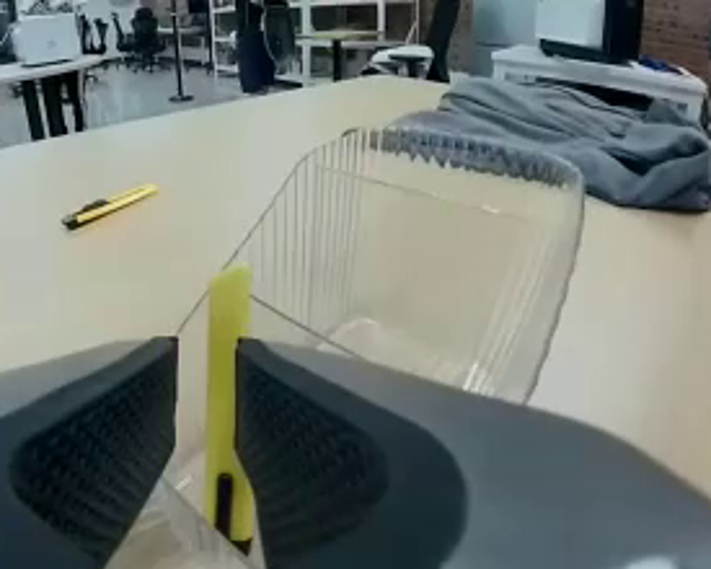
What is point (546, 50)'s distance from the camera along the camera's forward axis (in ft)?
4.674

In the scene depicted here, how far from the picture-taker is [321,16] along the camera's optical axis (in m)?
3.884

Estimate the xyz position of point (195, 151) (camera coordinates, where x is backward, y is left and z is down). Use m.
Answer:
(-0.442, 0.196, -0.162)

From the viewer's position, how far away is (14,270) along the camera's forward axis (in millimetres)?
232

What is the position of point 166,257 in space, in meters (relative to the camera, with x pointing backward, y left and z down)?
(-0.278, 0.141, -0.015)

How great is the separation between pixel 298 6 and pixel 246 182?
4.379m

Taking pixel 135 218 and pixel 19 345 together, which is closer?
pixel 19 345

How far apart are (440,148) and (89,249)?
1.265 ft

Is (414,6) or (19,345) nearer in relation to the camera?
(19,345)

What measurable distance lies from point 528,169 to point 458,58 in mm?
3866

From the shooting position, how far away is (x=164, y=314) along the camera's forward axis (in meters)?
0.234

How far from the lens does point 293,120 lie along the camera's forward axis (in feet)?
1.857

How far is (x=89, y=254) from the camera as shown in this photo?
264 millimetres

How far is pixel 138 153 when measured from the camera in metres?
0.425

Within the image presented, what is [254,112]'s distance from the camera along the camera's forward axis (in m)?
0.593

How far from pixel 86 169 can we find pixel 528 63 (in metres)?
1.670

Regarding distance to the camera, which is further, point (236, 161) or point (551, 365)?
point (236, 161)

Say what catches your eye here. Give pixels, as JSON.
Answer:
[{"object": "yellow utility knife", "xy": [228, 363]}, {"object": "box", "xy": [420, 244]}]
